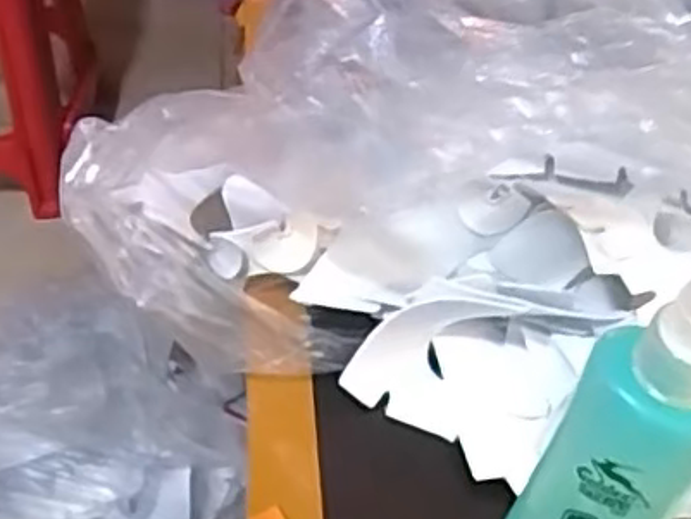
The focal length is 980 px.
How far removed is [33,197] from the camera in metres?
1.530

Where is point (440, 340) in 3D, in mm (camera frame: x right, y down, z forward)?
(46, 39, 464)

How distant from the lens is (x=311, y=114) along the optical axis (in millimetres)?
448

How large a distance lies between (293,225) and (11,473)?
2.648 feet

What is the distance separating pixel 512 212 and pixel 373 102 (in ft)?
0.297

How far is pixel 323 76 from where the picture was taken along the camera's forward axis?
1.431 feet

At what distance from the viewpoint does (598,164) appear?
0.485 m

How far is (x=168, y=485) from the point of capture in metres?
1.153

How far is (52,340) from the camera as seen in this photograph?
1.175 metres

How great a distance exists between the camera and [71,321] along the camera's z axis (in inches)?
48.33

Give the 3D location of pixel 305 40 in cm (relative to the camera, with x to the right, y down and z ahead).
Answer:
(-1.7, -9.7, 44.7)

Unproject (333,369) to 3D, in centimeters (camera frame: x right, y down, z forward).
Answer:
(-0.5, 5.1, 44.8)

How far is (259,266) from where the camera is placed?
46.7 centimetres

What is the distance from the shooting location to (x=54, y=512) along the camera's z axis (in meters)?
1.127

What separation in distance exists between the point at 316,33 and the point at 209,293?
4.93 inches

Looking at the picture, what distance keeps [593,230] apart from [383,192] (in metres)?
0.108

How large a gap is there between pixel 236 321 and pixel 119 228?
65 mm
